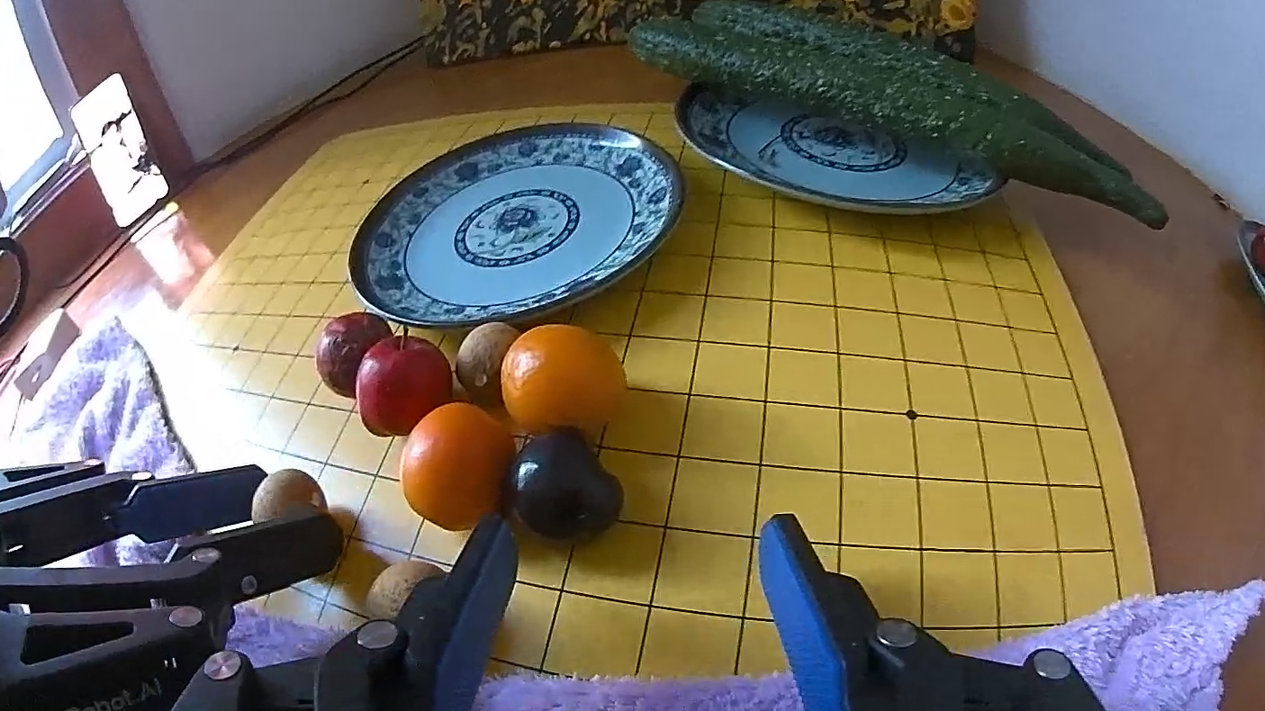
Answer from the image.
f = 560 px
If this photo were cut into a left photo and a right photo, which one, right or left, would the blue-patterned plate @ column 388, row 284 mostly be missing from?
A) left
B) right
B) right
If the hand sits mid-frame, which side of it, right or left, has more room to spare because of the red apple?
A) right
B) left
A) right
